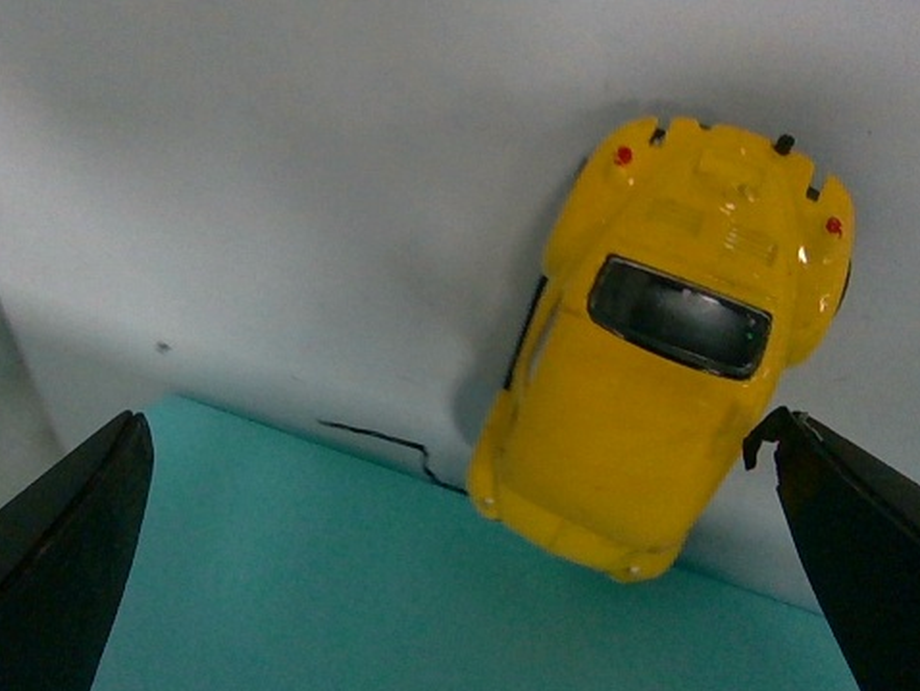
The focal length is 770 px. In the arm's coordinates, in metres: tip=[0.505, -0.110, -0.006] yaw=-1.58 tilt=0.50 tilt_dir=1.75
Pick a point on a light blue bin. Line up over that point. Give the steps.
Light blue bin: pixel (399, 591)
Spot straight below the gripper: (532, 279)
Gap right in the image ≈ -0.014 m
Gap up in the image ≈ -0.087 m
Image right, in the arm's axes = (cos(yaw), sin(yaw)) = (cos(-1.58), sin(-1.58)) = (-0.009, -1.000)
Image up, in the arm's axes = (-sin(yaw), cos(yaw)) = (1.000, -0.009)
Move = gap right × image right + gap up × image up = -0.014 × (-0.009, -1.000) + (-0.087) × (1.000, -0.009) = (-0.087, 0.015) m
Target = tip + move = (0.505, -0.110) + (-0.087, 0.015) = (0.418, -0.095) m
Distance to move = √((-0.087)² + 0.015²) = 0.088 m
Lined up to begin with (within 0.02 m)? 0.088 ≥ 0.02, so no
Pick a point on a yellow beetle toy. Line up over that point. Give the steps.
Yellow beetle toy: pixel (668, 351)
Spot straight below the gripper: (532, 279)
Gap right in the image ≈ 0.023 m
Gap up in the image ≈ 0.001 m
Image right, in the arm's axes = (cos(yaw), sin(yaw)) = (cos(-1.58), sin(-1.58)) = (-0.009, -1.000)
Image up, in the arm's axes = (-sin(yaw), cos(yaw)) = (1.000, -0.009)
Move = gap right × image right + gap up × image up = 0.023 × (-0.009, -1.000) + 0.001 × (1.000, -0.009) = (0.001, -0.023) m
Target = tip + move = (0.505, -0.110) + (0.001, -0.023) = (0.506, -0.133) m
Distance to move = √(0.001² + (-0.023)²) = 0.023 m
Lined up to begin with (within 0.02 m)? 0.023 ≥ 0.02, so no
